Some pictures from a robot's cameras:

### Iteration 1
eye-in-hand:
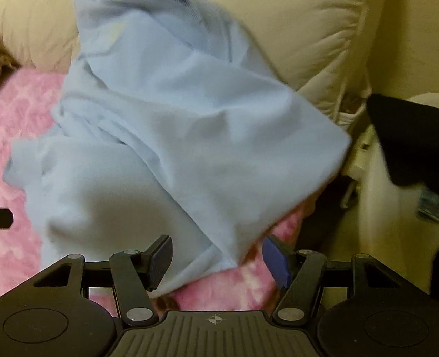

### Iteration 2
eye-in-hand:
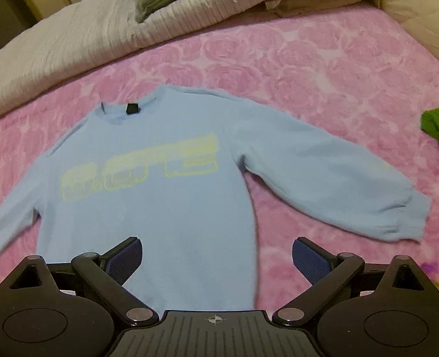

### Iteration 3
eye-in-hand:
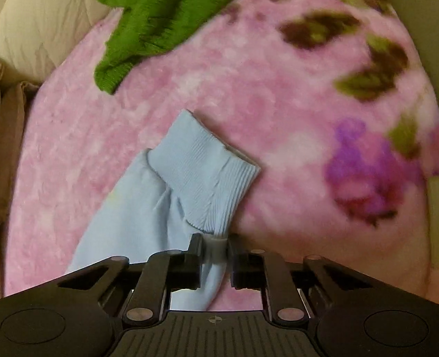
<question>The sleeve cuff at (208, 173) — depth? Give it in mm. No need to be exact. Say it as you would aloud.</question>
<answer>one hundred sixty-four millimetres</answer>
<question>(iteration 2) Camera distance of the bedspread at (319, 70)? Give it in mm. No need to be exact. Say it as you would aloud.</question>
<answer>five hundred forty-five millimetres</answer>
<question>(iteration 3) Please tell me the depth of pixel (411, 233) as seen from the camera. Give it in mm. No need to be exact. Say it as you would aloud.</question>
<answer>one hundred four millimetres</answer>
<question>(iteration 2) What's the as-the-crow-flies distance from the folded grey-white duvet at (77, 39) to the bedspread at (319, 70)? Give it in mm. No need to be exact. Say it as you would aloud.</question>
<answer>seven hundred twenty-three millimetres</answer>
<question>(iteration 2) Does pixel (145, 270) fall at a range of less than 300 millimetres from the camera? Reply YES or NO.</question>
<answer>NO</answer>
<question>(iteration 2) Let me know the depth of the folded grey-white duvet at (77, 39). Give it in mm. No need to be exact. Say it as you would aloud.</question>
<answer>six hundred sixty millimetres</answer>
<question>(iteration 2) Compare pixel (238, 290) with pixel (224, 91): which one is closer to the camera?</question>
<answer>pixel (238, 290)</answer>
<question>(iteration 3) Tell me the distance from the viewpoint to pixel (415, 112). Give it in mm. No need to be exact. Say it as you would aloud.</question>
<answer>one hundred fourteen millimetres</answer>
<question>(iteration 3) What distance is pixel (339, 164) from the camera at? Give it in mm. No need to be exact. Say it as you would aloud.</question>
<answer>one hundred thirty-two millimetres</answer>
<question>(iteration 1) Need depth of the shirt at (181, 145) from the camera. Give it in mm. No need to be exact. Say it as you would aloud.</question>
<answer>two hundred twenty-seven millimetres</answer>
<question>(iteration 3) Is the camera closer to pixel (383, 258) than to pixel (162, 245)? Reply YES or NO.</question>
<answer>YES</answer>
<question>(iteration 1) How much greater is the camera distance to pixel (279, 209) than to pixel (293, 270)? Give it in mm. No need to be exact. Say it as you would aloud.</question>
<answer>one hundred sixty millimetres</answer>
